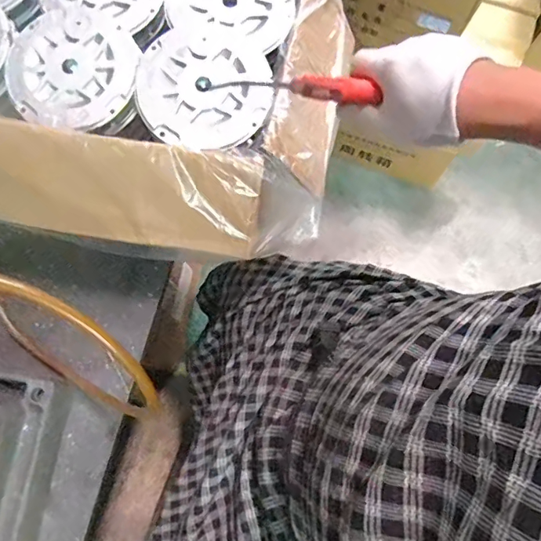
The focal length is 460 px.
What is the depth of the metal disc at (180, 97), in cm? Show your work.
Edge pixels: (134, 91), (274, 90)
Actual size ≈ 14.3 cm
Size in the image = √((274 − 134)² + (91 − 90)²) = 140 px
Depth = focal length × actual size ÷ size in the image = 460 × 14.3 ÷ 140 = 47.0 cm
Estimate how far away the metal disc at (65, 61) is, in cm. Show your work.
Edge pixels: (5, 65), (137, 64)
Actual size ≈ 13.8 cm
Size in the image = √((137 − 5)² + (65 − 64)²) = 132 px
Depth = focal length × actual size ÷ size in the image = 460 × 13.8 ÷ 132 = 48.1 cm
